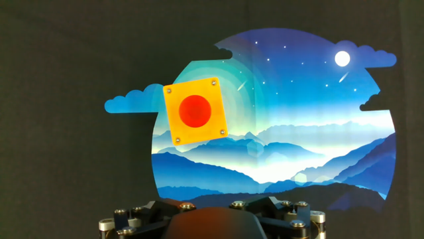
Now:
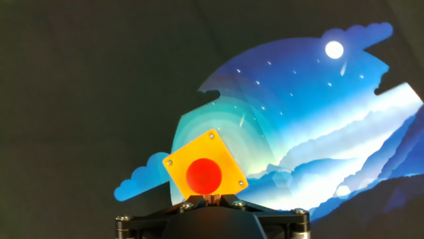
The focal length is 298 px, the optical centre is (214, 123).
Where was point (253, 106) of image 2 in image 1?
[255, 77]
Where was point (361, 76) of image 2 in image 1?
[354, 89]
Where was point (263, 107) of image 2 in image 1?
[263, 82]
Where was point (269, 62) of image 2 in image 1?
[284, 46]
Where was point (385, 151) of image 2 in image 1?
[349, 159]
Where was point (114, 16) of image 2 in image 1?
out of view
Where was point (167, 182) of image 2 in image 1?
[156, 112]
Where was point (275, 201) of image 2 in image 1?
[242, 166]
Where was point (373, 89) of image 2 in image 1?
[359, 104]
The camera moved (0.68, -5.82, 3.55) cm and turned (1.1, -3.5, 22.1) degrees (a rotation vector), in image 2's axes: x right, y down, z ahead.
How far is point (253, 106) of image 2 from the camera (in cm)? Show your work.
Same point in image 1: (255, 77)
Lens distortion: small
With the camera's turn undone = (255, 77) rotated by (-1.1, 3.5, -22.1) degrees = (254, 67)
Disparity in y = 67 − 106 = -39 px
Pixels from centre = 67 − 123 = -56 px
Depth = (focal length × move down − pixels from centre × move ahead) ÷ disparity = (298 × (-5.82) − (-56) × 3.55) ÷ (-39) = (-1734.36 − (-198.8)) ÷ (-39) = -1535.56 ÷ (-39) = 39.4 cm
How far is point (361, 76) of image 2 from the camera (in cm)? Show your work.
Same point in image 1: (354, 89)
Lens distortion: small
With the camera's turn undone = (354, 89) rotated by (-1.1, 3.5, -22.1) degrees = (353, 39)
Disparity in y = 39 − 76 = -37 px
Pixels from centre = 39 − 123 = -84 px
Depth = (focal length × move down − pixels from centre × move ahead) ÷ disparity = (298 × (-5.82) − (-84) × 3.55) ÷ (-37) = (-1734.36 − (-298.2)) ÷ (-37) = -1436.16 ÷ (-37) = 38.8 cm
